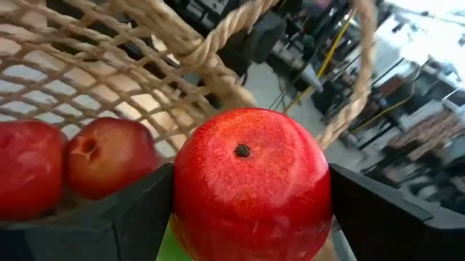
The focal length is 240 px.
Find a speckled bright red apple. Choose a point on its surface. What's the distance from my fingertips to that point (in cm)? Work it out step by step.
Where the fingertips would meet: at (254, 172), depth ≈ 10.9 cm
Speckled bright red apple: at (251, 184), depth ≈ 8.5 cm
Forward = object depth - fingertip depth = 8.5 - 10.9 = -2.4 cm
Right of the fingertips ≈ -0.3 cm
Down from the fingertips ≈ 0.0 cm
Total distance = √(forward² + right² + down²) = √((-2.4)² + (-0.3)² + 0.0²) = 2.4 cm
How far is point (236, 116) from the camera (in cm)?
10.3
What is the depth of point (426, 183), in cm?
354.9
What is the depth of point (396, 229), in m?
0.07
